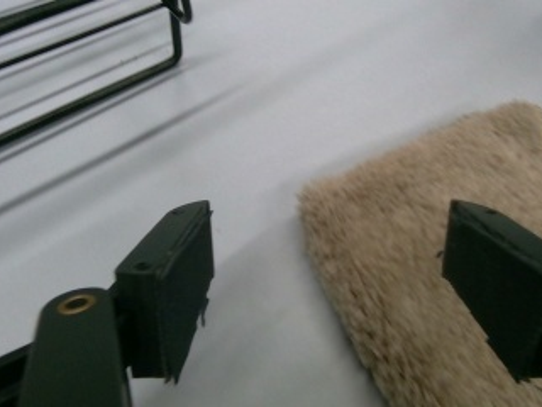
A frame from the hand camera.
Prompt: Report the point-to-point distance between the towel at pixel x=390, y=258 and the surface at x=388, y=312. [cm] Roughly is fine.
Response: 2 cm

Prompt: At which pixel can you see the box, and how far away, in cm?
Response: no box visible

